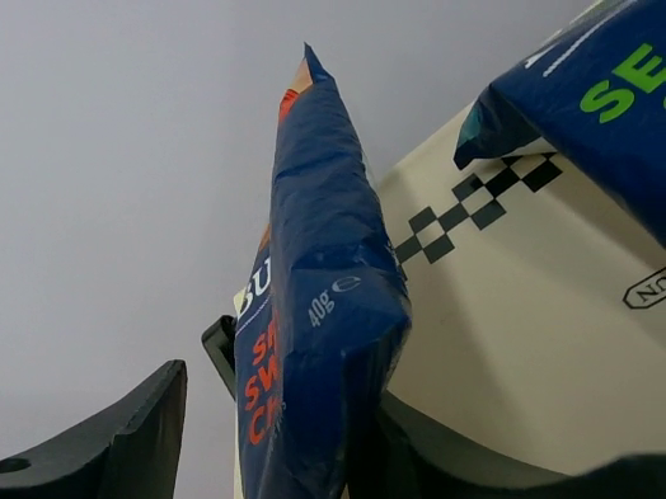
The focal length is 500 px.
Which way to the bag at pixel column 323, row 323 from the tool tip, left or right? Use a full sentence.
To reach the bag at pixel column 323, row 323, the hand has to go right.
Compute the depth of the bag at pixel column 323, row 323 in camera coordinates. Use a full sentence.
From where the picture was taken, the bag at pixel column 323, row 323 is about 0.082 metres away.
